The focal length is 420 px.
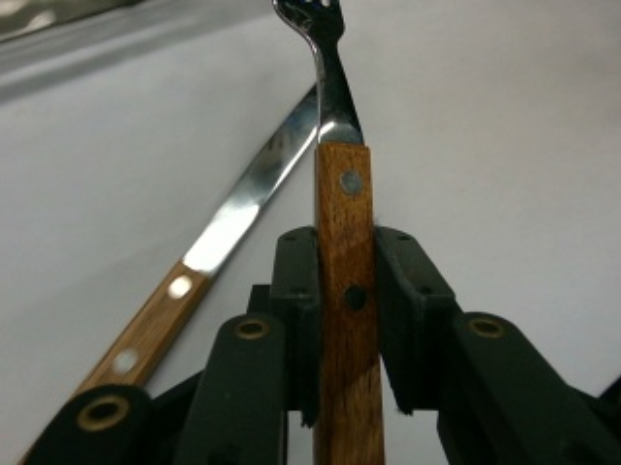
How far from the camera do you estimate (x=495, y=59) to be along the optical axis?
220mm

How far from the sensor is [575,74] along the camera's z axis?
0.228 metres

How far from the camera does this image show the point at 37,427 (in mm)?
123

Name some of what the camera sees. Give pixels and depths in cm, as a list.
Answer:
- knife (218,254): 15.1 cm
- fork (340,206): 8.5 cm

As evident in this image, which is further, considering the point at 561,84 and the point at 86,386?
the point at 561,84

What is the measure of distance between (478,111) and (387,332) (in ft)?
0.526

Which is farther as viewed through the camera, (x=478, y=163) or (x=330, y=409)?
(x=478, y=163)

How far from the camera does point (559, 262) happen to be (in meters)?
0.183

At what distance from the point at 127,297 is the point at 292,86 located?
0.367ft

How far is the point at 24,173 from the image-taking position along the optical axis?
149mm

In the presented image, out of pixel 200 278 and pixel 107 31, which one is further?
pixel 107 31

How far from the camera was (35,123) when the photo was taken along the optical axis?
0.515 ft

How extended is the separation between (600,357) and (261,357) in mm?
170

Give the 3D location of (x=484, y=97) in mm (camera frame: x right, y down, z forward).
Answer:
(86, -67, 208)

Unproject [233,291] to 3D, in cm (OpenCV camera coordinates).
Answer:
(-2.7, 2.1, 15.0)

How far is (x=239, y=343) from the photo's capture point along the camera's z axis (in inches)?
2.56

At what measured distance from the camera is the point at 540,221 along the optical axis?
0.617ft

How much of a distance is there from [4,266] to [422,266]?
0.442 ft
